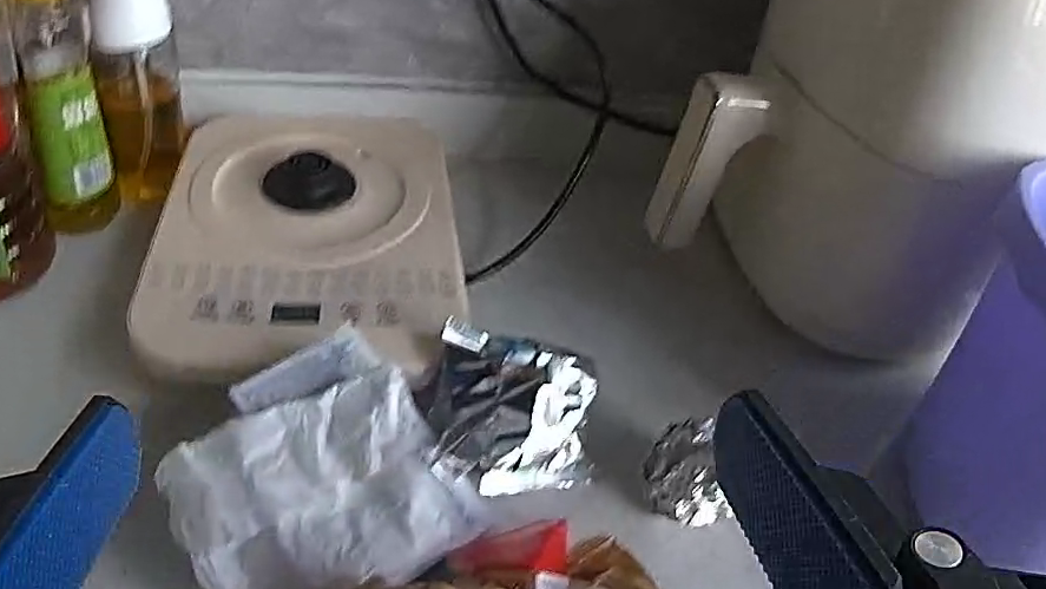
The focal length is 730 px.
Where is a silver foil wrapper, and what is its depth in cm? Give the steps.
Location: (512, 414)
Edge pixels: (486, 496), (522, 337)
Span in the image = √((522 − 486)² + (496 − 337)²) = 163 px
Physical span ≈ 7.1 cm
Distance from the camera = focal length × physical span / span in the image = 730 × 7.1 / 163 = 31.8 cm
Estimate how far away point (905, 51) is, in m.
0.288
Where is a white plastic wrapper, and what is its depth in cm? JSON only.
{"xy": [317, 491], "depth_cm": 25.6}
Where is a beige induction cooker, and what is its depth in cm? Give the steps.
Location: (304, 246)
Edge pixels: (147, 249), (460, 249)
Span in the image = 460 − 147 = 313 px
Physical span ≈ 17.3 cm
Distance from the camera = focal length × physical span / span in the image = 730 × 17.3 / 313 = 40.3 cm
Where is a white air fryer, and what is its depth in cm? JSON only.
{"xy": [918, 126], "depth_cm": 29.4}
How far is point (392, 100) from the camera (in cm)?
50.4
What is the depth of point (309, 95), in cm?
49.9
